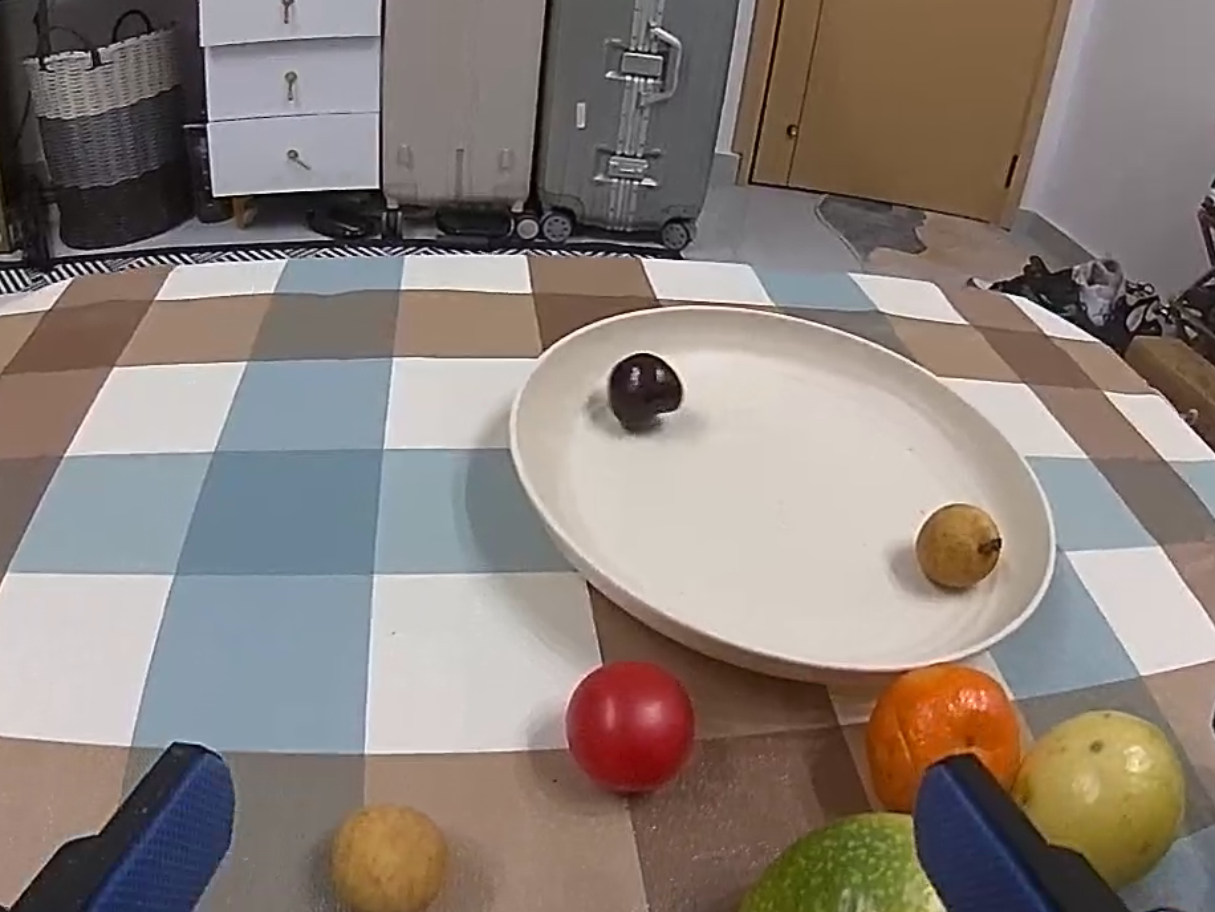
[request] hey, quick one: if someone slid the cream plate near (779, 613) over to the yellow-green fruit near (1102, 793), would it be getting closer to the camera or farther from it?
1. closer 2. farther
[reply] 1.
[request] Would you say the dark plum is farther from the viewer than the red tomato near (632, 728), or closer to the viewer?
1. closer 2. farther
[reply] 2.
[request] Given a maximum jaw aperture of 0.63 in, is the red tomato near (632, 728) narrow enough to be grasped between the jaws?
1. Yes 2. No
[reply] 2.
[request] Is the red tomato near (632, 728) to the left or right of the tan longan in the image?
1. left 2. right
[reply] 1.
[request] Seen from the camera, does the yellow-green fruit near (1102, 793) appear closer or farther than the tan longan?
1. farther 2. closer
[reply] 2.
